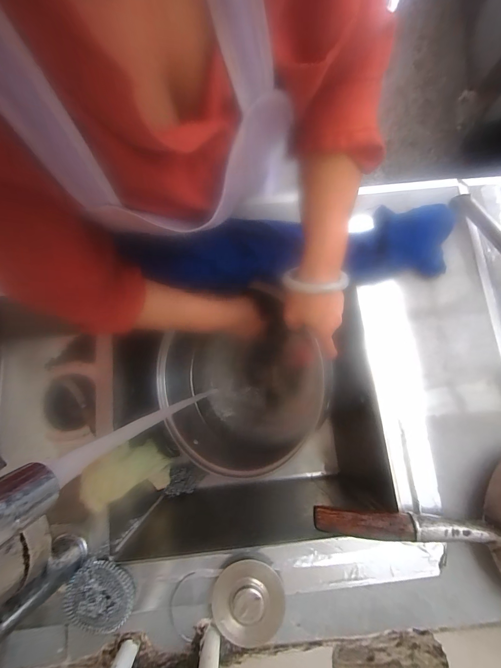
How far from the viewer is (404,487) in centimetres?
36.7

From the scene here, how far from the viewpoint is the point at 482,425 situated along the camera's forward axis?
38.6 centimetres

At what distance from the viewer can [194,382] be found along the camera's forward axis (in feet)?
1.846

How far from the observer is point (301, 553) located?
1.161 feet

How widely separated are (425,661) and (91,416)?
0.620 m

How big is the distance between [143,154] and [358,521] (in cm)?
43.3

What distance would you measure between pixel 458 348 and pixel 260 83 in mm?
407

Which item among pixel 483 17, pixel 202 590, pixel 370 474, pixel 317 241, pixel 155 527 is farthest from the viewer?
pixel 483 17

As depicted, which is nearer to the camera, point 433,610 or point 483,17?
point 433,610

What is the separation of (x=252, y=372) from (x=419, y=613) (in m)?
0.392

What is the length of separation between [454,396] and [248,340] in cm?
34.3

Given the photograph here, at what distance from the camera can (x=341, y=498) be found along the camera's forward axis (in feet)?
1.734

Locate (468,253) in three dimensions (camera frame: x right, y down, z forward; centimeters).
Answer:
(33.0, -12.2, 42.8)

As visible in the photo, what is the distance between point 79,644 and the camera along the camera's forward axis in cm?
33.4

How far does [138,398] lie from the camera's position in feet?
1.570

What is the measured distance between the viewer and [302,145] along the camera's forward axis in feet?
0.962

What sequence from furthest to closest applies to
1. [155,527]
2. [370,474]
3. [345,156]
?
[370,474], [155,527], [345,156]

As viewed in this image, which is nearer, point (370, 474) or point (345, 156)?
point (345, 156)

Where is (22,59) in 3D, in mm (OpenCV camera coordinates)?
(-109, -132, 136)

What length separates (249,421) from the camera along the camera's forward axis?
539mm

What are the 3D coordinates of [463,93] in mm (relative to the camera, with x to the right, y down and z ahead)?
(1108, -1249, 1469)

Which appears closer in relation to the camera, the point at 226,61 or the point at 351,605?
the point at 226,61
